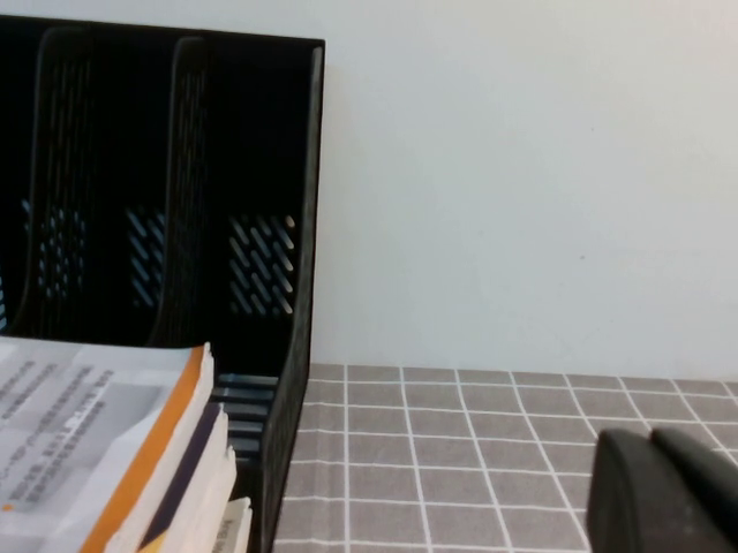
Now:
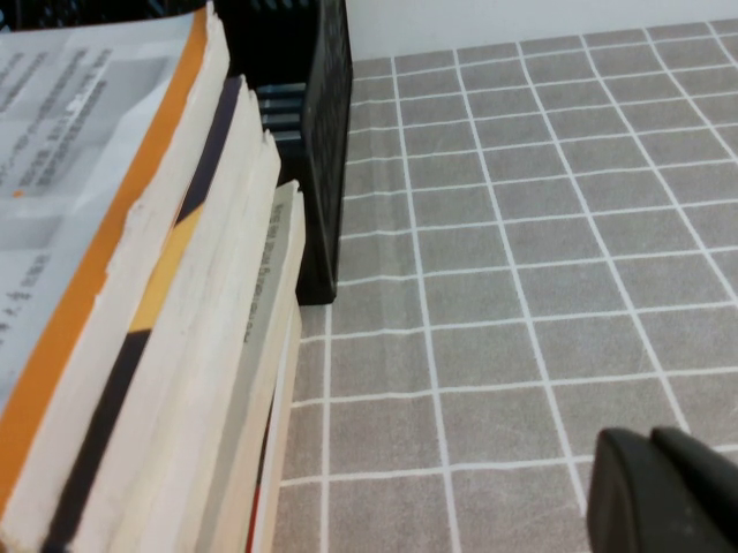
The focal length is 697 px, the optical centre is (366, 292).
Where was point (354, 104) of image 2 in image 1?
[306, 403]
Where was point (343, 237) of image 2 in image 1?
[278, 541]
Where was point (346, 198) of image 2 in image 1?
[286, 499]
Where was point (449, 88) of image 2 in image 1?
[393, 401]
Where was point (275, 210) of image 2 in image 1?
[223, 524]
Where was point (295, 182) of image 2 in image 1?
[247, 500]
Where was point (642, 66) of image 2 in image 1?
[563, 408]
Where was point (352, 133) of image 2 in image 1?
[301, 431]
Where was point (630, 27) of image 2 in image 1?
[552, 371]
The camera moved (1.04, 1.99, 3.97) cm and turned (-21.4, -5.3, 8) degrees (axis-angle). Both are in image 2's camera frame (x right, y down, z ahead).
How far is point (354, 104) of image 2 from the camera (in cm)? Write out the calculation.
Same point in image 1: (306, 403)
Lens distortion: small
With the camera's turn undone = (306, 403) rotated by (21.4, 5.3, -8) degrees = (369, 143)
Shift in y = 143 - 104 = 39 px
Pixels from centre = 143 - 292 = -149 px
Depth = (focal length * move down - pixels from centre * move ahead) / shift = (697 * 1.99 - (-149) * 3.97) / 39 = (1387.03 - (-591.53)) / 39 = 1978.56 / 39 = 50.7 cm
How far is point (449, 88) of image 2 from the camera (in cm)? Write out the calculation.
Same point in image 1: (393, 401)
Lens distortion: small
With the camera's turn undone = (393, 401) rotated by (21.4, 5.3, -8) degrees = (456, 128)
Shift in y = 128 - 88 = 40 px
Pixels from centre = 128 - 292 = -164 px
Depth = (focal length * move down - pixels from centre * move ahead) / shift = (697 * 1.99 - (-164) * 3.97) / 40 = (1387.03 - (-651.08)) / 40 = 2038.11 / 40 = 51.0 cm
